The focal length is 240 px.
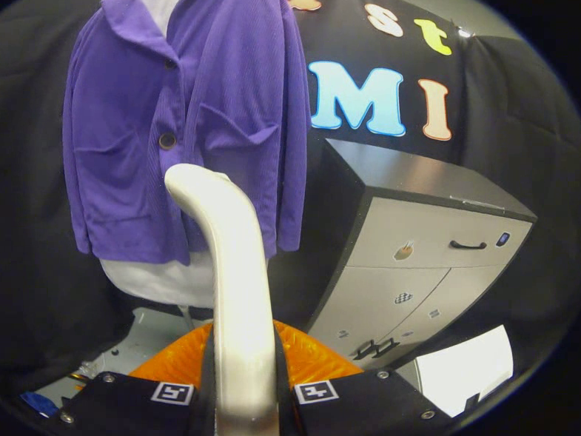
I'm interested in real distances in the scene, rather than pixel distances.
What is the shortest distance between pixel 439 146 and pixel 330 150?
666 mm

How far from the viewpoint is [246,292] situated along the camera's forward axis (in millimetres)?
113

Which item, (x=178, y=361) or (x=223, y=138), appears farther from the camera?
(x=223, y=138)

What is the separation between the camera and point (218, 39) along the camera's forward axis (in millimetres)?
209

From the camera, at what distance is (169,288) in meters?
0.345

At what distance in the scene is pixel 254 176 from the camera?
301mm

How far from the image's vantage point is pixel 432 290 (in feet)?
1.547

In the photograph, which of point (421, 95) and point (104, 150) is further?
point (421, 95)

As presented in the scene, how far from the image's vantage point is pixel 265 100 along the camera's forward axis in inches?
10.62

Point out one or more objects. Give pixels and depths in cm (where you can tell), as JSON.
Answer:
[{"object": "white garment steamer", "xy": [232, 269], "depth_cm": 11.8}, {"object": "white sheet", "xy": [466, 371]}, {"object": "grey cabinet", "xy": [429, 255], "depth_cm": 39.7}, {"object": "white undershirt", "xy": [165, 281], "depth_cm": 33.6}, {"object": "purple button-up jacket", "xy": [177, 129], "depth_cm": 24.1}]

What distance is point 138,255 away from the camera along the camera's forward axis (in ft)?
0.986

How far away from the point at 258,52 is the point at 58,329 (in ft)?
3.693

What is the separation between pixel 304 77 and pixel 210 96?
144 mm

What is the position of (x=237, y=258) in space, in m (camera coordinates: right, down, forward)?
(-0.027, 0.024, 0.122)

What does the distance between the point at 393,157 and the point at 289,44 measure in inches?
14.31

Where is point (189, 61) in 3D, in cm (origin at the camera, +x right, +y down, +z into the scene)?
(-10.8, -22.0, 21.5)

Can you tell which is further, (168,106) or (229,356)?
(168,106)

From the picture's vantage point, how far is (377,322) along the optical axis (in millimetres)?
549
